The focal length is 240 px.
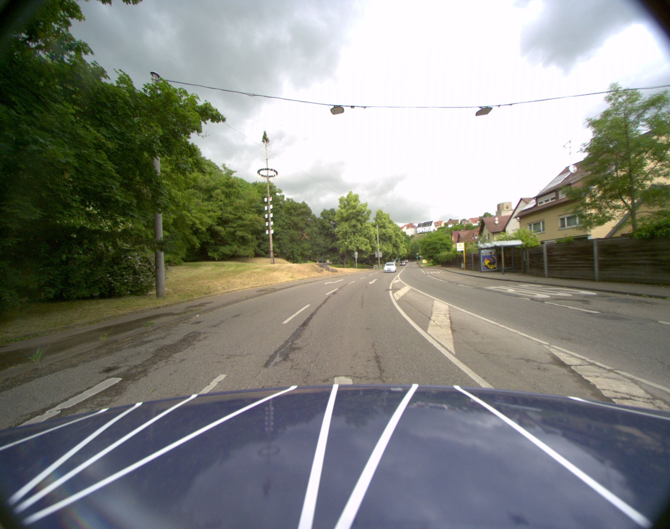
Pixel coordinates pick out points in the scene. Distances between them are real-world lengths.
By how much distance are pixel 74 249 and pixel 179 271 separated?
46.8 feet

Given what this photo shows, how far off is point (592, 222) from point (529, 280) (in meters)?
4.45

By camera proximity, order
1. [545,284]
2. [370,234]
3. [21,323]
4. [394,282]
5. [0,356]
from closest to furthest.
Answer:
[0,356], [21,323], [545,284], [394,282], [370,234]

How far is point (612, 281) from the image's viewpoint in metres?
10.7

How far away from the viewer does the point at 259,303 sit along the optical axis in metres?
10.5

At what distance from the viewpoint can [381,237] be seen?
59.5 meters

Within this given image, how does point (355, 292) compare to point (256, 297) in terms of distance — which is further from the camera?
point (355, 292)

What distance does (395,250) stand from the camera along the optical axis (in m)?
67.7

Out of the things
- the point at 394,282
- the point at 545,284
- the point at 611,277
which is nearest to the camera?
the point at 611,277

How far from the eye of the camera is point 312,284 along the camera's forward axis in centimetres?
1887

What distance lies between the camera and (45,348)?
16.6 feet

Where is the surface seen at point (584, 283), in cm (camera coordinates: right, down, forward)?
(1247, 80, 1184)

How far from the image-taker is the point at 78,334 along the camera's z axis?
237 inches

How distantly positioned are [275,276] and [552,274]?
66.2ft

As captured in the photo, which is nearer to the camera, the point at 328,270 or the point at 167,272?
the point at 167,272

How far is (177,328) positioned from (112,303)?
5.24 m

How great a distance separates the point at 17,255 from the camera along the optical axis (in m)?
5.78

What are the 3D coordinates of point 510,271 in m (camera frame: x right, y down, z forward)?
(15.38, 0.35, 20.72)

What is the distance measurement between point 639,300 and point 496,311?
200 inches

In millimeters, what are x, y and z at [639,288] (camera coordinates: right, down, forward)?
(12202, 856, 9470)

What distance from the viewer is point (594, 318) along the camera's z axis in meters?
6.48

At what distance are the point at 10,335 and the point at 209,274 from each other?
1415 cm
